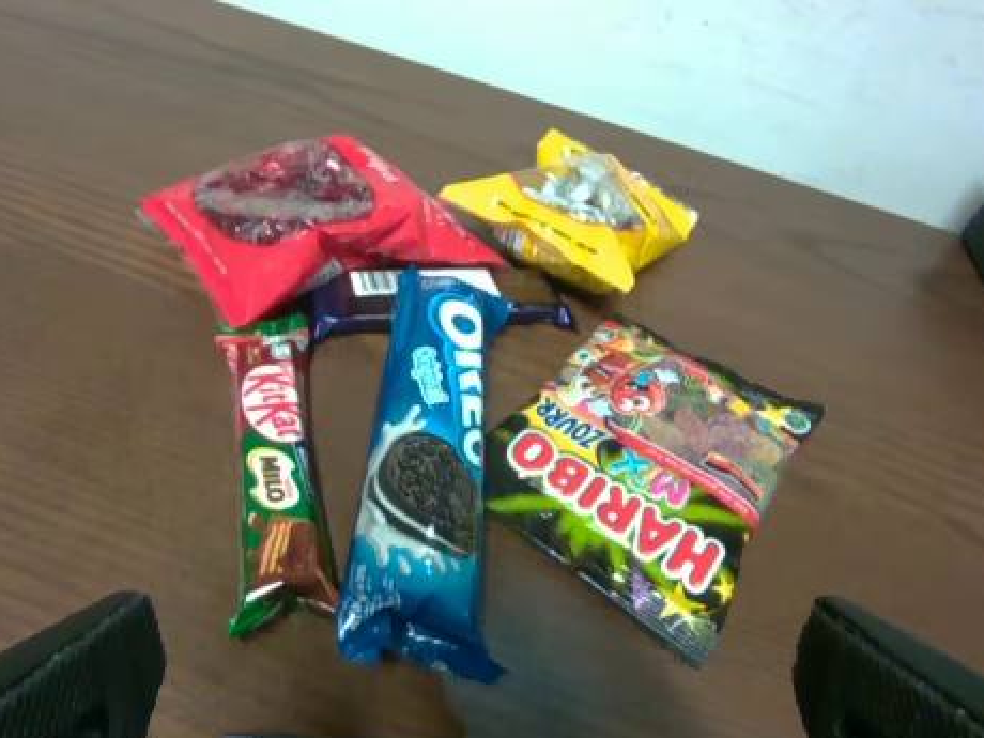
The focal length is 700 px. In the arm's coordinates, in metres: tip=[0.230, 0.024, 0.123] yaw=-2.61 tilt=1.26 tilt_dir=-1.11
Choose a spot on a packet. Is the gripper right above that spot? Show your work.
Packet: at (636, 460)
Where the gripper would land: below the picture
Gap right in the picture: about 0.097 m
Gap up in the picture: about 0.146 m
Picture right, in the arm's axes = (cos(yaw), sin(yaw)) = (cos(-2.61), sin(-2.61)) = (-0.862, -0.507)
Picture up, in the arm's axes = (-sin(yaw), cos(yaw)) = (0.507, -0.862)
Move = gap right * picture right + gap up * picture up = 0.097 * (-0.862, -0.507) + 0.146 * (0.507, -0.862) = (-0.010, -0.175) m
Goal = tip + move = (0.230, 0.024) + (-0.010, -0.175) = (0.220, -0.151) m
Distance to move = sqrt((-0.010)^2 + (-0.175)^2) = 0.175 m
Lined up (within 0.02 m)? 0.175 >= 0.02, so no
